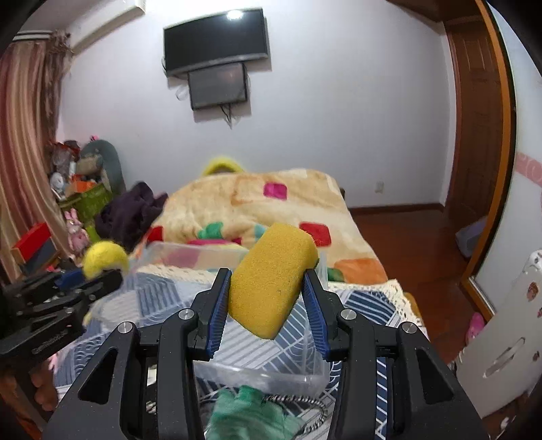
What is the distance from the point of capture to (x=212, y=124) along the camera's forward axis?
133.0cm

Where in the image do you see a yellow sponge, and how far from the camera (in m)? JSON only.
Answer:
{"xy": [271, 281], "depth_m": 0.105}

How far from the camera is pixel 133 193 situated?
744 millimetres

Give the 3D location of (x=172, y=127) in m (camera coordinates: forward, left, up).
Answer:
(1.320, 0.684, 0.726)

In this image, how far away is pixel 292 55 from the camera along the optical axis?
3.524 feet

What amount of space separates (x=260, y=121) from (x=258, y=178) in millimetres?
764

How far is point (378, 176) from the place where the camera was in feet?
5.01

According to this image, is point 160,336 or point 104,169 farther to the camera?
point 104,169

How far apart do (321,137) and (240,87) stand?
2.206ft

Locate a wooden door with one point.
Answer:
(477, 117)

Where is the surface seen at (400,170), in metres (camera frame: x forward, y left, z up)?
(1.487, -1.166, 0.476)

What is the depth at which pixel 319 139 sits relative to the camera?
1392mm

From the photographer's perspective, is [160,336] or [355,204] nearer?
[160,336]

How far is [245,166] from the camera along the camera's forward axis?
1499 mm

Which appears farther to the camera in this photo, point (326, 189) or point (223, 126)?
point (223, 126)

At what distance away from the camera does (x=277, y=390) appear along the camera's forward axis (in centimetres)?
13.7

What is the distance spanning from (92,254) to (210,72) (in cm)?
141.1

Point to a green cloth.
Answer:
[251,416]

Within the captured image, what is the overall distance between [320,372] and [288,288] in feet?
0.27

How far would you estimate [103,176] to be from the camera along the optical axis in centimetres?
128.0
